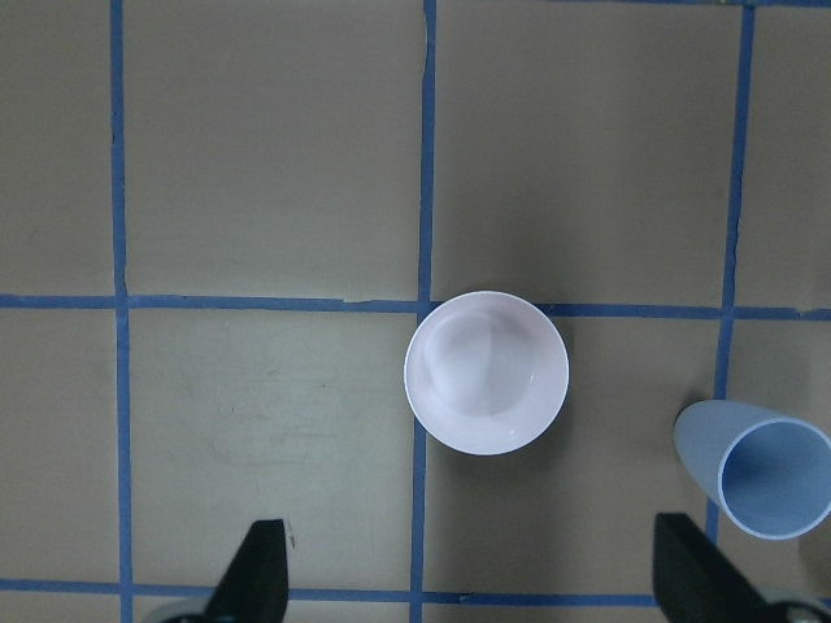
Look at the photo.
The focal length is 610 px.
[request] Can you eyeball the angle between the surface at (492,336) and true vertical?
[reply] 87°
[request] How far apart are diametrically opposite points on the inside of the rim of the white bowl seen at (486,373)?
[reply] 4.4 inches
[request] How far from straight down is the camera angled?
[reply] 6°
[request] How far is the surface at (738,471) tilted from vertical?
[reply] 5°
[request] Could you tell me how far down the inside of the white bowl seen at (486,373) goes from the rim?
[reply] 1.6 inches
